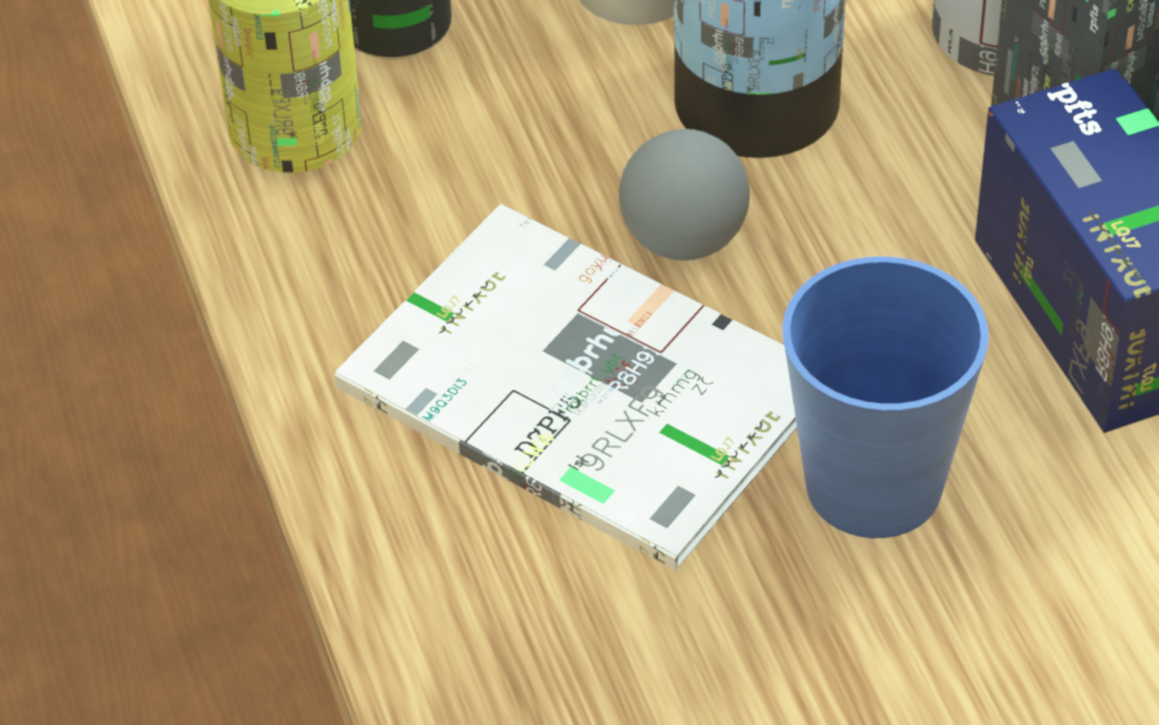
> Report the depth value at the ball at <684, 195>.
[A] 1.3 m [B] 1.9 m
[A] 1.3 m
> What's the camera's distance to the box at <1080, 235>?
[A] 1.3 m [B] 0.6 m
[A] 1.3 m
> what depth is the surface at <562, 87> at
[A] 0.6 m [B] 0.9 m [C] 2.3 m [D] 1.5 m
[D] 1.5 m
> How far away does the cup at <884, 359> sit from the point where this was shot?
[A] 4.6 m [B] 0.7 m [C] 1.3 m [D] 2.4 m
[C] 1.3 m
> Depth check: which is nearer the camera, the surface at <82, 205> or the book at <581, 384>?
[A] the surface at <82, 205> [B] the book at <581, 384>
[B] the book at <581, 384>
